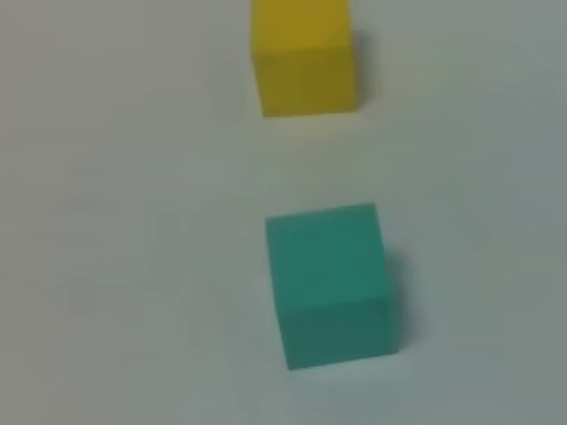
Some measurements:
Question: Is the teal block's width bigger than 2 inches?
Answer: no

